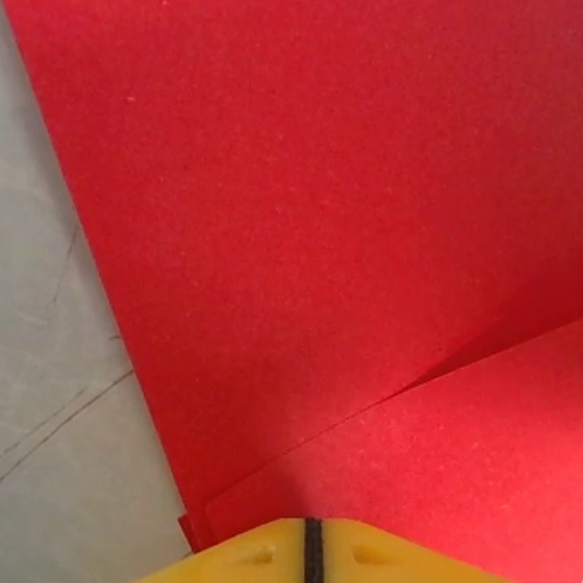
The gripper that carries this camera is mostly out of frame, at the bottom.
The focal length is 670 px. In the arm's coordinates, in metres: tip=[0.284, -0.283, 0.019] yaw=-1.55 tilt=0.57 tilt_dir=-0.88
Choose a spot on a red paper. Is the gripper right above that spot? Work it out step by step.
Red paper: at (361, 127)
Where the gripper would land: (307, 548)
Gap right in the image ~ 0.008 m
Gap up in the image ~ 0.058 m
Image right, in the arm's axes = (cos(yaw), sin(yaw)) = (cos(-1.55), sin(-1.55)) = (0.021, -1.000)
Image up, in the arm's axes = (-sin(yaw), cos(yaw)) = (1.000, 0.021)
Move = gap right * image right + gap up * image up = 0.008 * (0.021, -1.000) + 0.058 * (1.000, 0.021) = (0.058, -0.007) m
Target = tip + move = (0.284, -0.283) + (0.058, -0.007) = (0.342, -0.290) m
Distance to move = sqrt(0.058**2 + (-0.007)**2) = 0.058 m
Lined up (within 0.02 m)? 0.058 >= 0.02, so no
